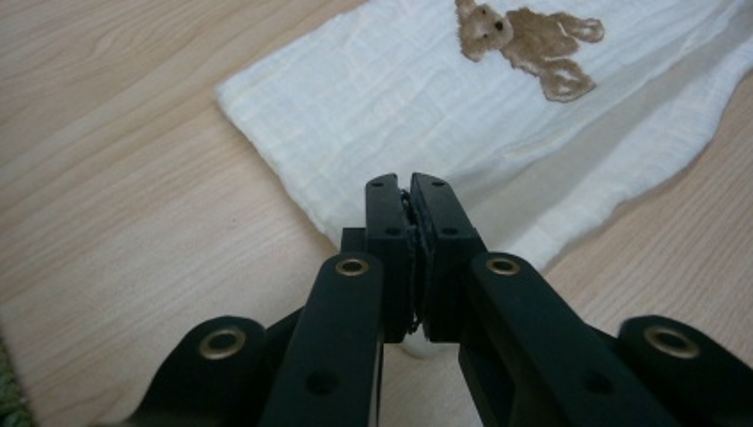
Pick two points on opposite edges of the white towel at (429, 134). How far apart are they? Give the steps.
Actual size ≈ 20.6 cm
Edges: (244, 134), (711, 134)
Size in pixels = 711 - 244 = 467 px
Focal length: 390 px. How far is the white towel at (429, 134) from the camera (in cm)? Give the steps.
Depth = focal length · actual size / size in pixels = 390 · 20.6 / 467 = 17.2 cm
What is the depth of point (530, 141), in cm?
16.4
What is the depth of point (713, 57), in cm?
19.6
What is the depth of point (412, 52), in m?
0.190
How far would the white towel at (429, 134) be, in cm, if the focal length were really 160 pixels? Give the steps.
Depth = focal length · actual size / size in pixels = 160 · 20.6 / 467 = 7.1 cm
